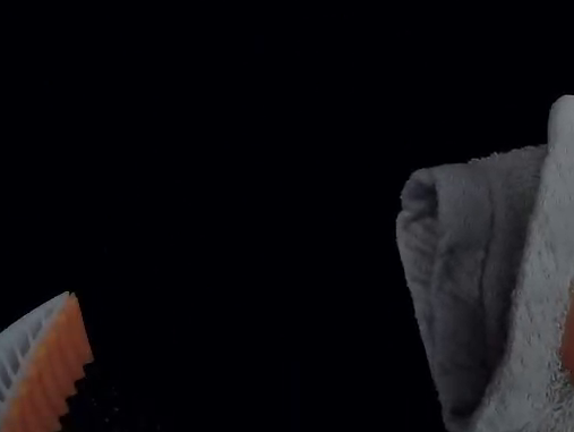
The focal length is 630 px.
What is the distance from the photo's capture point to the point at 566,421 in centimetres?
15.2

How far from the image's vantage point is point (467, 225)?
16.5 centimetres

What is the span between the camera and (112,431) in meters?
0.163

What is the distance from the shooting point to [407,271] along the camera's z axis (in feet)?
0.566

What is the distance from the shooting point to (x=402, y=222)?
0.175 meters

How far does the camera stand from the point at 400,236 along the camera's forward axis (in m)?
0.175

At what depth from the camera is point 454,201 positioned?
16.5 centimetres

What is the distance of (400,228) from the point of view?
0.574 ft

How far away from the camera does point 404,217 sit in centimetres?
17.4
